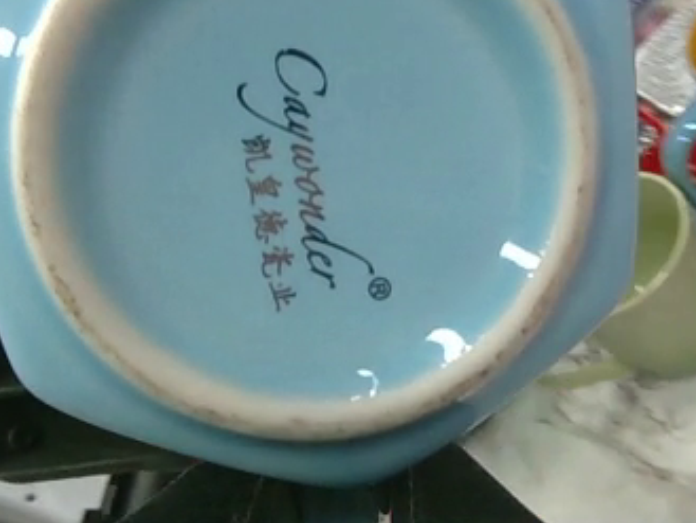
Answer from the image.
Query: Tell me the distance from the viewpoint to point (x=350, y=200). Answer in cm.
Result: 6.8 centimeters
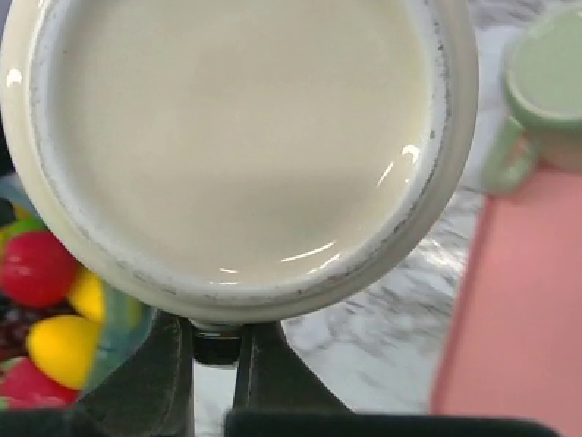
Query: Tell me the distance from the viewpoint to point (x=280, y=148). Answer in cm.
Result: 10.2 centimeters
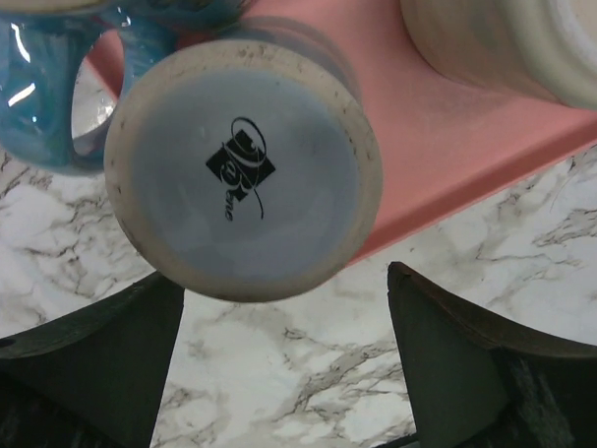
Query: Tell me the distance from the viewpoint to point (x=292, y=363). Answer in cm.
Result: 24.8 centimeters
